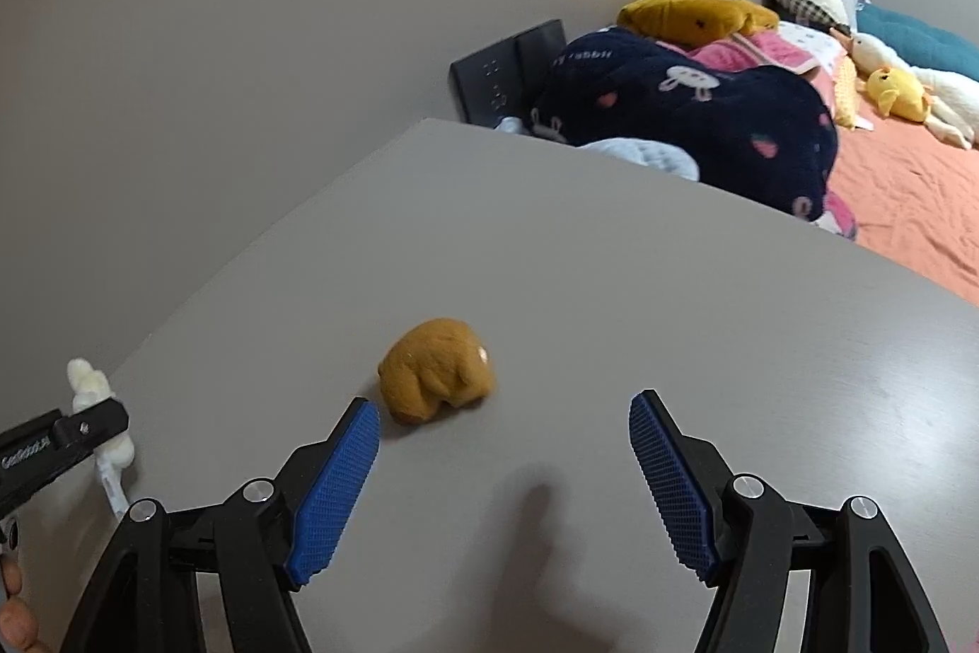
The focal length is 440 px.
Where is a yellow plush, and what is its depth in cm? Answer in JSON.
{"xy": [438, 363], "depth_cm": 15.4}
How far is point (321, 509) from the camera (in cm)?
7.7
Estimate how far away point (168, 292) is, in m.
0.264
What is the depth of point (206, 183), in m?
0.260
